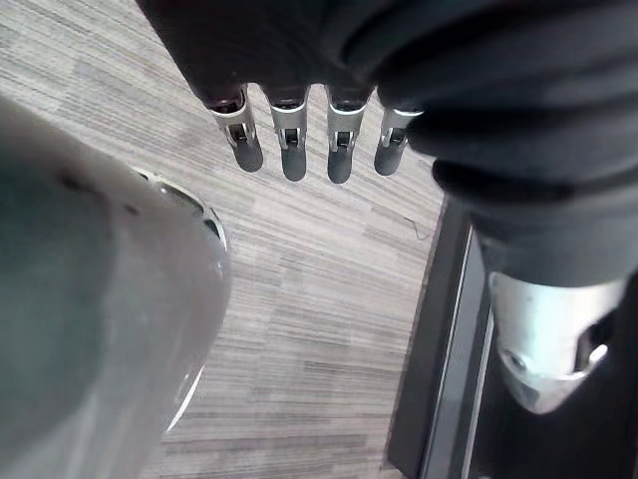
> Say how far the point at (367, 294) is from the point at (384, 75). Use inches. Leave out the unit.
30.2
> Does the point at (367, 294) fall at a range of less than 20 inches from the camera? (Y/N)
N
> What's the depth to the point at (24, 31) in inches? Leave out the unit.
17.0
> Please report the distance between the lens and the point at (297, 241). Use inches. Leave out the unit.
27.0
